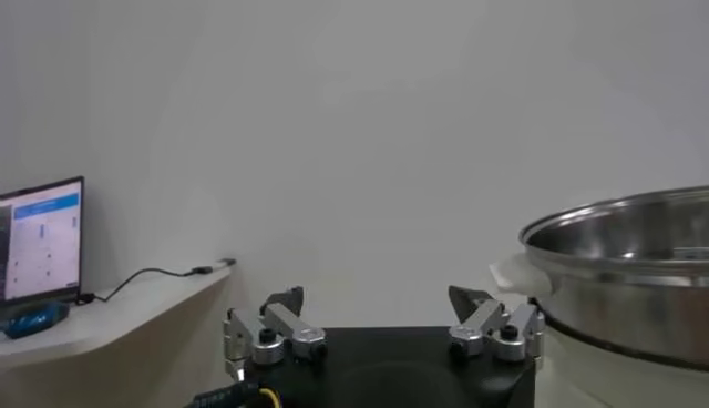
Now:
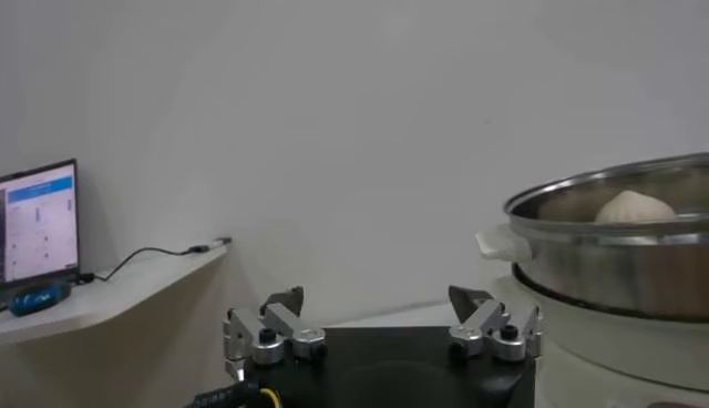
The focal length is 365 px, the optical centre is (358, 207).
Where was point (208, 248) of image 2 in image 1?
[212, 270]
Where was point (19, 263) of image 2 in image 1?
[20, 280]
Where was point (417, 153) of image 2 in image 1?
[426, 177]
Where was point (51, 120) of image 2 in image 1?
[61, 137]
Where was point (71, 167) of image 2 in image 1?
[78, 185]
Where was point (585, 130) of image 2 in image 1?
[599, 156]
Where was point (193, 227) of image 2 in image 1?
[197, 248]
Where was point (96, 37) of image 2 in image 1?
[110, 57]
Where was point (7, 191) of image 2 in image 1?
[13, 207]
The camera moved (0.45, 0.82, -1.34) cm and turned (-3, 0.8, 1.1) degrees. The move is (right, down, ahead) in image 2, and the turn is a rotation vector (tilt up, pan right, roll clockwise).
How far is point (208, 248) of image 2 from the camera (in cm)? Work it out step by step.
Match in image 1: (212, 270)
Lens distortion: small
With the camera's turn undone = (212, 270) rotated by (3, -0.8, -1.1) degrees = (208, 254)
Parallax in y = 254 - 248 = 6 px, too small to triangulate
Depth by eye ~ 68.7 cm
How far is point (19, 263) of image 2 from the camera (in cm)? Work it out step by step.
Match in image 1: (20, 280)
Lens distortion: small
With the camera's turn undone = (20, 280) rotated by (3, -0.8, -1.1) degrees = (15, 268)
Parallax in y = 268 - 263 = 5 px, too small to triangulate
Depth by eye ~ 73.4 cm
